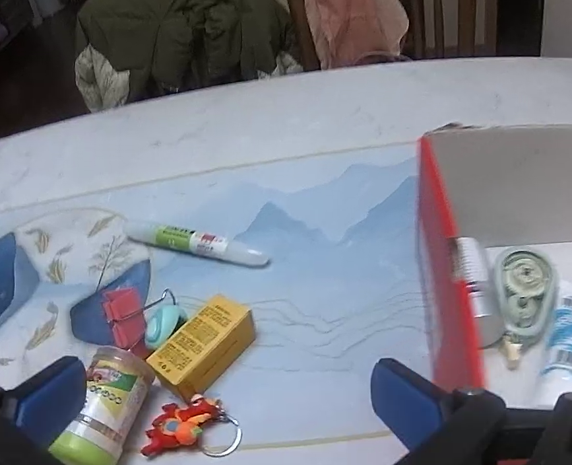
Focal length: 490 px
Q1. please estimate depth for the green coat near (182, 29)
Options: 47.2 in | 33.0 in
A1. 47.2 in

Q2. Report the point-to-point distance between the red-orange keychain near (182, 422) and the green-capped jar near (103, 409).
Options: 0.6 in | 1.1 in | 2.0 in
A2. 2.0 in

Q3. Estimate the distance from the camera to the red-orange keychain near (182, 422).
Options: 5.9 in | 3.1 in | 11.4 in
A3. 11.4 in

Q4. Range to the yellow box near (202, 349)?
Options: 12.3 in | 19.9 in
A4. 12.3 in

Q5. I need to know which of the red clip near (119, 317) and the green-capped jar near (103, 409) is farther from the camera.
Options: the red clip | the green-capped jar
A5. the red clip

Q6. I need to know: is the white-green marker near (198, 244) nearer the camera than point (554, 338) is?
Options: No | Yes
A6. No

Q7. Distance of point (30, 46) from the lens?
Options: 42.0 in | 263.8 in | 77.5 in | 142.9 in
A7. 142.9 in

